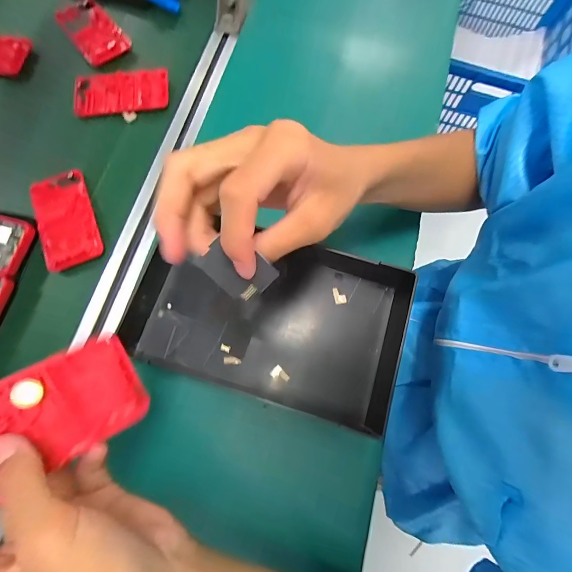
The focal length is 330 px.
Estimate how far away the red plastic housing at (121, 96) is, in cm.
42.9
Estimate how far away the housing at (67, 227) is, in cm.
37.8
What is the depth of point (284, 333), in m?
0.34
